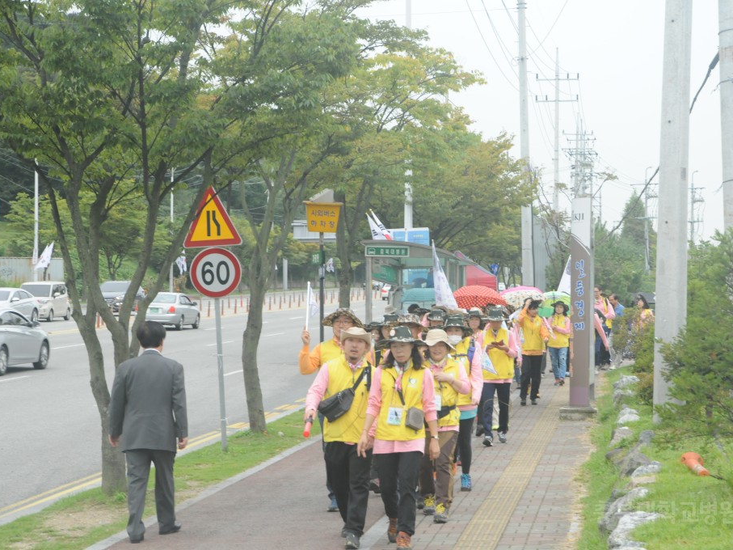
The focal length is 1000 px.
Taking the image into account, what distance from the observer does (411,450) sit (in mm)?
7635

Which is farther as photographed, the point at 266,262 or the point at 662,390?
the point at 266,262

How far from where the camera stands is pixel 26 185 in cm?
6216

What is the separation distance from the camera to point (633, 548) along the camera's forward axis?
6.15 metres

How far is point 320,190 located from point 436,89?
396 cm

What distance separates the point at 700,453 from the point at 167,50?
6.20 metres

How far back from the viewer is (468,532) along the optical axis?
814cm

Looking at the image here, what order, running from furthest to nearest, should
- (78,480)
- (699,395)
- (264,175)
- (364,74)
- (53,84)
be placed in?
(364,74)
(264,175)
(78,480)
(53,84)
(699,395)

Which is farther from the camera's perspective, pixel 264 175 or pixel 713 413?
pixel 264 175

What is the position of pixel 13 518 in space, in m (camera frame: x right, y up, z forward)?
(-3.33, -2.29, 9.48)

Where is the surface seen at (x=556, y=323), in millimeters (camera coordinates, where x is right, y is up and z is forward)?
(3582, -907, 18922)

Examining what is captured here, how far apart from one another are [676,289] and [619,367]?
13.5 metres

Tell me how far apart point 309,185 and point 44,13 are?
9.98 metres

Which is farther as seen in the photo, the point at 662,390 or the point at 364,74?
the point at 364,74

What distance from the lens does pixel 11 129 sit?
30.8ft

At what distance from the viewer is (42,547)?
801cm

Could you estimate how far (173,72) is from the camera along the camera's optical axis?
12339 mm

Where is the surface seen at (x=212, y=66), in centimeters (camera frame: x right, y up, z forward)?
(-171, 231, 1116)

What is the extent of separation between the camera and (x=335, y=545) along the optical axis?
7.86m

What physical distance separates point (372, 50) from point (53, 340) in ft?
50.8

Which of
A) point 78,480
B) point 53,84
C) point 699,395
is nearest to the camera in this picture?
point 699,395

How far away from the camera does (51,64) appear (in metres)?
9.31

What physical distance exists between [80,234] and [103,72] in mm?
1571
